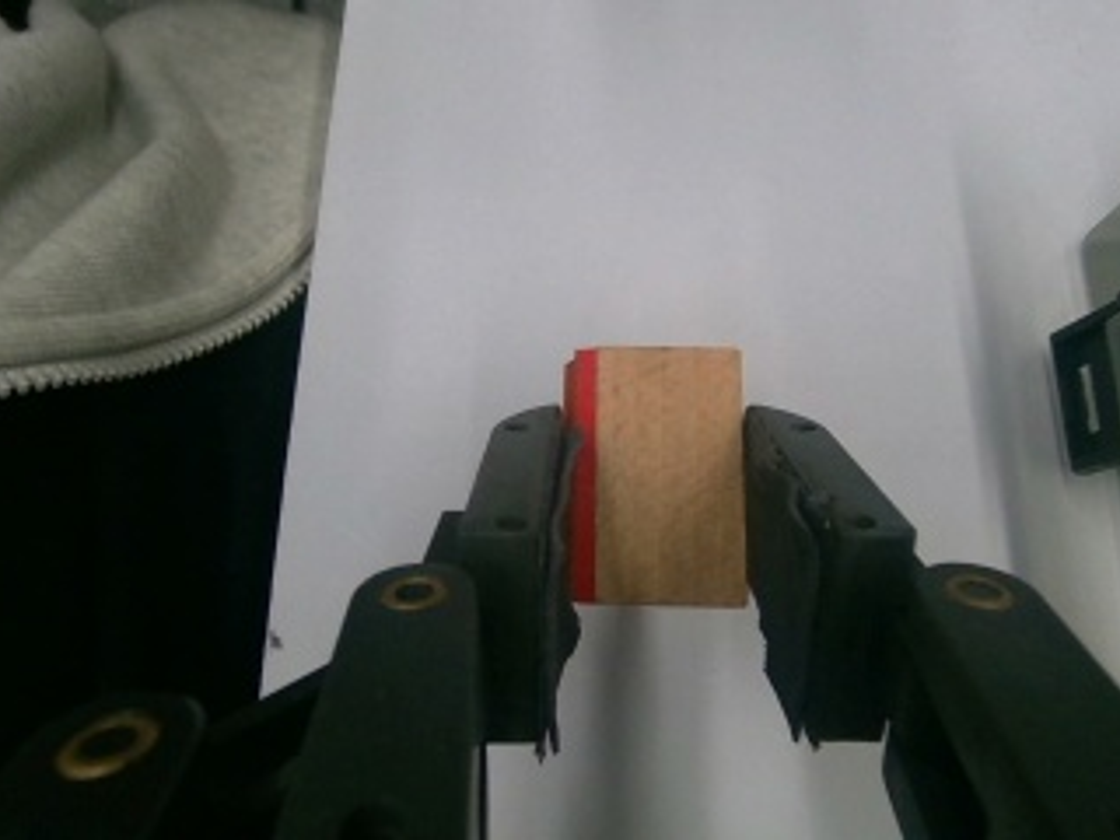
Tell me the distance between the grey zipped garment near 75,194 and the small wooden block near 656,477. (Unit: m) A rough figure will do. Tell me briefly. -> The grey zipped garment near 75,194 and the small wooden block near 656,477 are 0.18 m apart.
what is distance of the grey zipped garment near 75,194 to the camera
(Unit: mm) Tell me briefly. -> The grey zipped garment near 75,194 lies at roughly 191 mm from the camera.
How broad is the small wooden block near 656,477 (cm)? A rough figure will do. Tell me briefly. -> To fit around the small wooden block near 656,477, the fingers should spread 2 cm.
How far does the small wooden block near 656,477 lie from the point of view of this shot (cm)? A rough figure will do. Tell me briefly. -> The small wooden block near 656,477 is at a depth of 9 cm.
